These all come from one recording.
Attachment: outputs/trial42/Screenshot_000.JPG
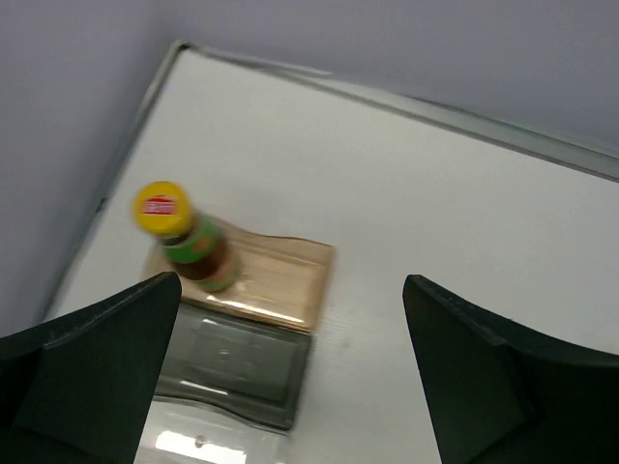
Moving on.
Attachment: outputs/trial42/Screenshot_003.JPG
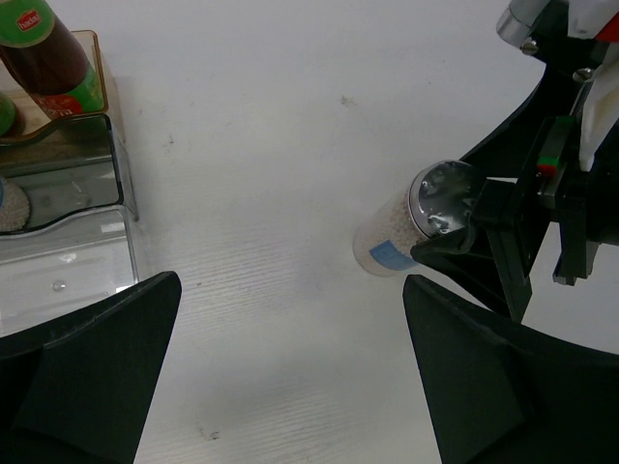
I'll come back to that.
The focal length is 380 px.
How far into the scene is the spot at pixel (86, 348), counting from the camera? Approximately 8.8 cm.
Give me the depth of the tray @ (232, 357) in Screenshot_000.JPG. I'd say 37.4 cm.
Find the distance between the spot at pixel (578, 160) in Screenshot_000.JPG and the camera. The spot at pixel (578, 160) in Screenshot_000.JPG sits about 48.0 cm away.
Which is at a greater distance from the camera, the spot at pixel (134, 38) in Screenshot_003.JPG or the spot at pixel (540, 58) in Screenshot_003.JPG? My answer is the spot at pixel (134, 38) in Screenshot_003.JPG.
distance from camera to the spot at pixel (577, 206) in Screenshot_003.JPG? 14.9 cm, roughly.
